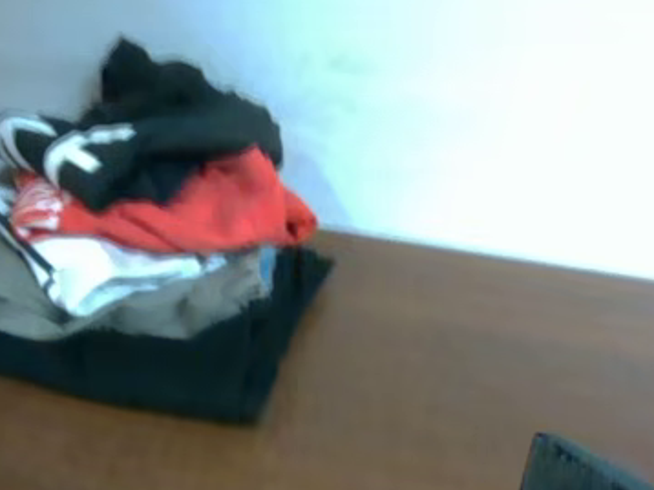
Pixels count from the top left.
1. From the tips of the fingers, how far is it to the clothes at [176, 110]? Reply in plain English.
The Euclidean distance from the gripper fingertips to the clothes at [176, 110] is 40.7 cm.
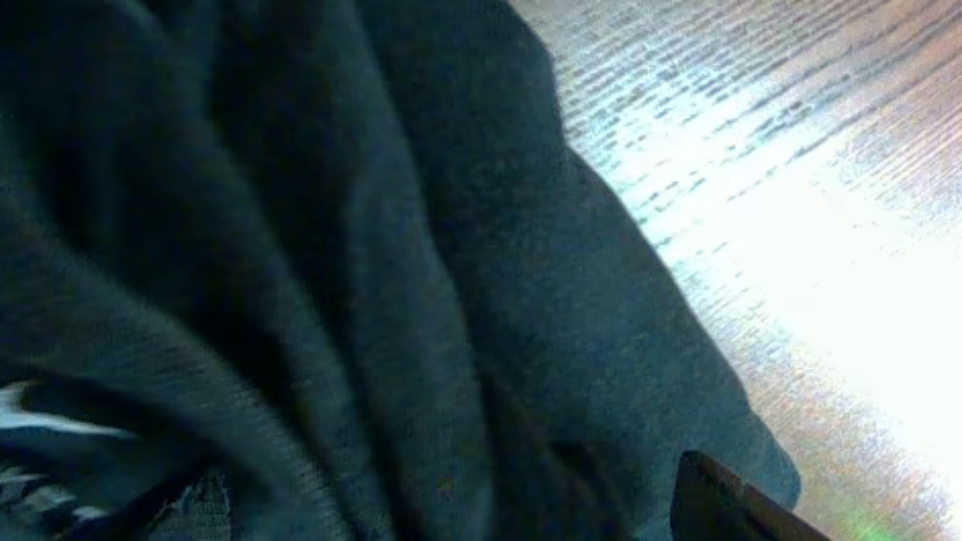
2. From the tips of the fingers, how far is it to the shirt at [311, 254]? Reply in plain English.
The Euclidean distance from the gripper fingertips to the shirt at [311, 254] is 4.6 cm.
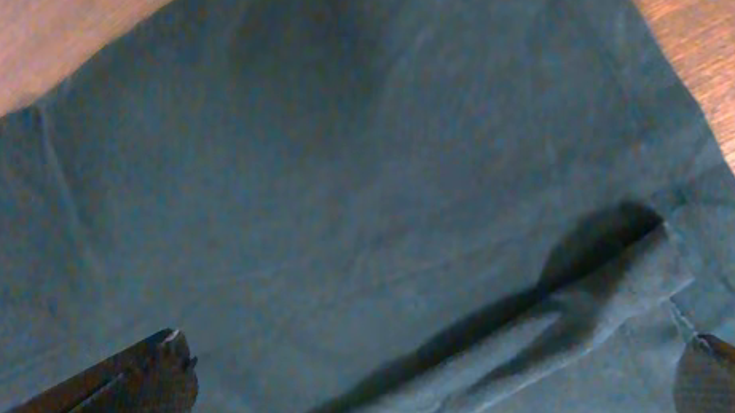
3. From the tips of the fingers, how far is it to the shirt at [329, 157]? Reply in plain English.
The Euclidean distance from the gripper fingertips to the shirt at [329, 157] is 19.7 cm.
